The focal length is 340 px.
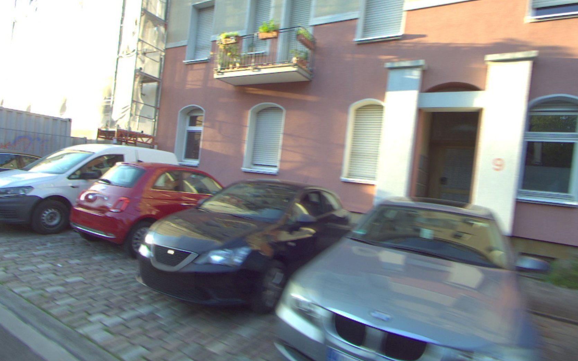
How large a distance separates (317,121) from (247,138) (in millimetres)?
2451

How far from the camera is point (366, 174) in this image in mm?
9012

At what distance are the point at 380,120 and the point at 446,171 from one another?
2.54m

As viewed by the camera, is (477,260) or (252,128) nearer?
(477,260)

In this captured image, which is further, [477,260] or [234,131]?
[234,131]

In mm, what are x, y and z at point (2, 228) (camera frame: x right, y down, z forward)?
(-5474, 882, 6447)

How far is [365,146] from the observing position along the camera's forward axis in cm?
905

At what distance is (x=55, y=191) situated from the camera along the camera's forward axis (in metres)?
6.29

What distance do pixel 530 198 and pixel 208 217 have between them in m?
6.35

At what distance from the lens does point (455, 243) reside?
4.14 meters

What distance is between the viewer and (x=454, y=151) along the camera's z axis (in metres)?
9.62

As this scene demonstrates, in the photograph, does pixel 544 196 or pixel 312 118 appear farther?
pixel 312 118

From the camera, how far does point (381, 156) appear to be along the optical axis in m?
8.20

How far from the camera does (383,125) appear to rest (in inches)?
324

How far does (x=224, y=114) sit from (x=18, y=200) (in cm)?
641

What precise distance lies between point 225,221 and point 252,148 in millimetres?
7192

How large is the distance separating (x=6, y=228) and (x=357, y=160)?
7850 mm

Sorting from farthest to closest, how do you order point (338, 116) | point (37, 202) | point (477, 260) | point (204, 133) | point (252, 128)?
point (204, 133) > point (252, 128) > point (338, 116) > point (37, 202) > point (477, 260)

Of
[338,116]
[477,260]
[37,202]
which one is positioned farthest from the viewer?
[338,116]

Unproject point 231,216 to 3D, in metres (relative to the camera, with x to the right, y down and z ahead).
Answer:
(-0.72, 0.43, 4.25)

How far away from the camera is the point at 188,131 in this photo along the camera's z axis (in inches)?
496

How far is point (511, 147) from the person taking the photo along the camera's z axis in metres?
6.88

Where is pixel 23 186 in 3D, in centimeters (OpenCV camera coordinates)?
(-465, 10, 593)
